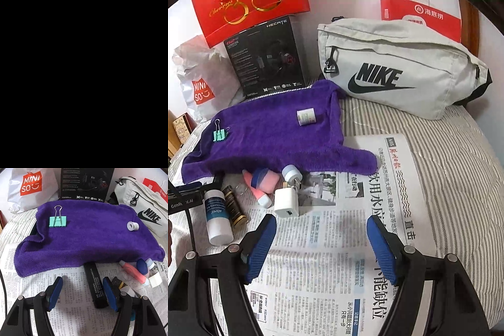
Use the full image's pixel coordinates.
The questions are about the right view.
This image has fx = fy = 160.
How far away does the grey Nike bag at 401,70 sit from the point where this was shot?
a) 30.9 cm b) 22.0 cm
b) 22.0 cm
Give me the depth of the small round-capped bottle at 292,174.
a) 20.8 cm b) 12.3 cm c) 4.3 cm d) 7.3 cm
a) 20.8 cm
would the small round-capped bottle at 292,174 be more than 1 cm across
a) No b) Yes
b) Yes
Is the pink tube at 259,195 nearer the camera than the white bottle at 218,217, or is it the reverse?
a) the white bottle b) the pink tube
a) the white bottle
